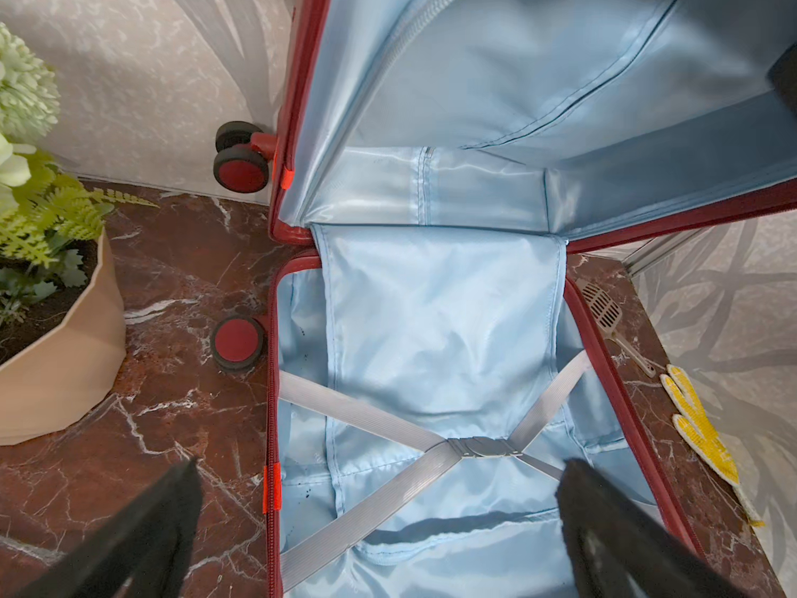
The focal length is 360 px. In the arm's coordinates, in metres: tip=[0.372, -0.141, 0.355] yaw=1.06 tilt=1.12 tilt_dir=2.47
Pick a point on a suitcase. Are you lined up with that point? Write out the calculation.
Suitcase: pixel (468, 152)
Going straight down, the gripper lands at: (281, 527)
Gap right in the image ≈ 0.127 m
Gap up in the image ≈ 0.297 m
Image right, in the arm's axes = (cos(yaw), sin(yaw)) = (cos(1.06), sin(1.06)) = (0.489, 0.872)
Image up, in the arm's axes = (-sin(yaw), cos(yaw)) = (-0.872, 0.489)
Move = gap right × image right + gap up × image up = 0.127 × (0.489, 0.872) + 0.297 × (-0.872, 0.489) = (-0.197, 0.256) m
Target = tip + move = (0.372, -0.141) + (-0.197, 0.256) = (0.175, 0.115) m
Length of the move = √((-0.197)² + 0.256²) = 0.323 m
Lined up (within 0.02 m)? 0.323 ≥ 0.02, so no
